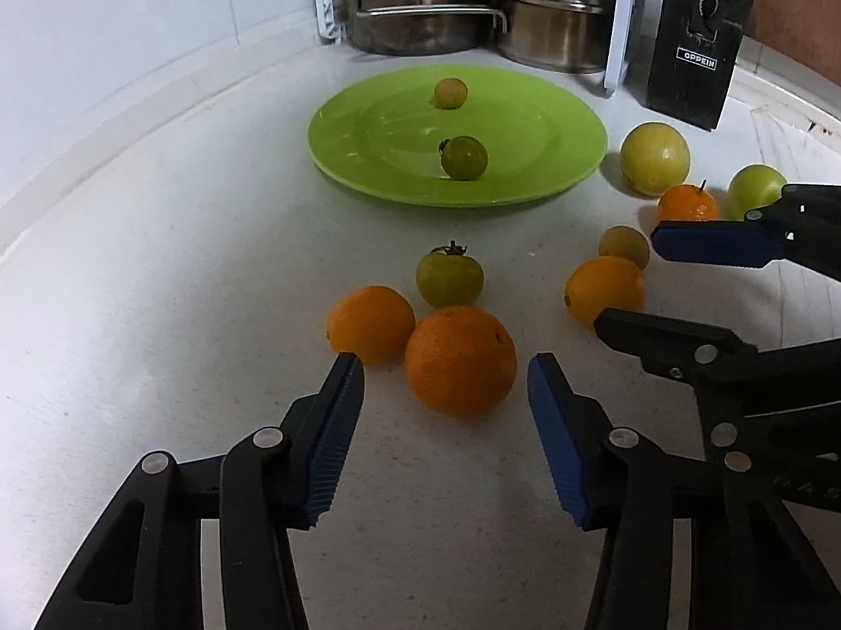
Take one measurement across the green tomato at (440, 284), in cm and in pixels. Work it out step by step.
Real span ≈ 2.9 cm
Endpoints: (422, 299), (475, 259)
Span in pixels = sqrt((475 - 422)^2 + (299 - 259)^2) = 66 px
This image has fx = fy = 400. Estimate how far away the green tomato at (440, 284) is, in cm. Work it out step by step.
Distance = focal length * real span / span in pixels = 400 * 2.9 / 66 = 17.6 cm
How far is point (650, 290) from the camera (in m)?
0.193
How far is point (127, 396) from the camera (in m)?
0.145
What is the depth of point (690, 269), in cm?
20.3
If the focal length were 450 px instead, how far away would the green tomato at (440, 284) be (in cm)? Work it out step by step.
Distance = focal length * real span / span in pixels = 450 * 2.9 / 66 = 19.8 cm
